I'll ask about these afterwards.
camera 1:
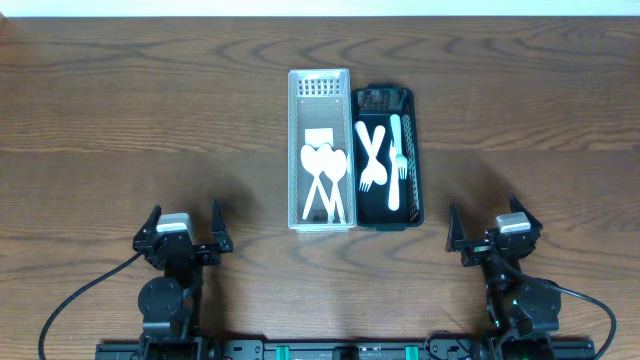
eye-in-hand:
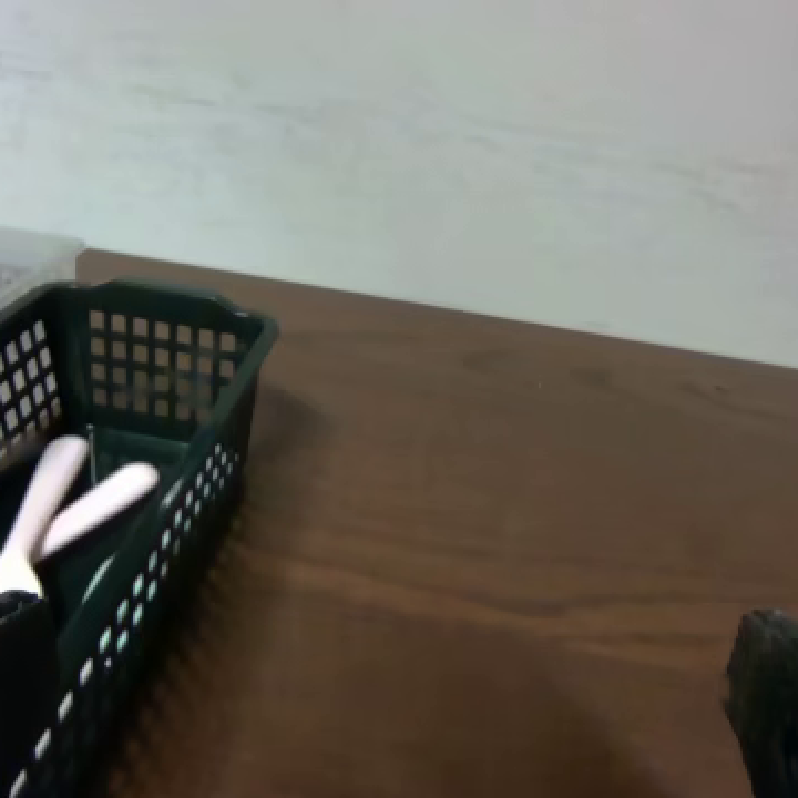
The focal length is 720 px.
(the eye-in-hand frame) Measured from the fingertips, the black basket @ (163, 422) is 33.1 centimeters away.
